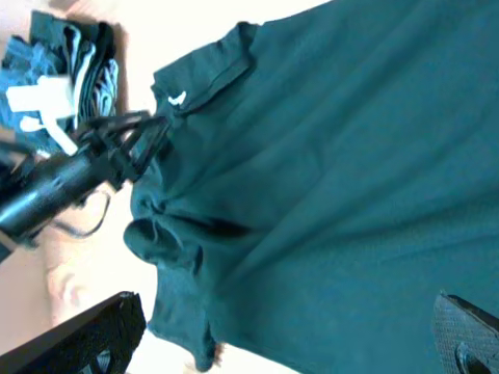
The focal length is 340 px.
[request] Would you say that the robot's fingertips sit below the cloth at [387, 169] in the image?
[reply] Yes
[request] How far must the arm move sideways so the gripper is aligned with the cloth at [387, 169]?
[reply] Right by 3 in
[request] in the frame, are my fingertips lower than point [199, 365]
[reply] No
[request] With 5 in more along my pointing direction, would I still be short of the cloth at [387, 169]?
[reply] Yes
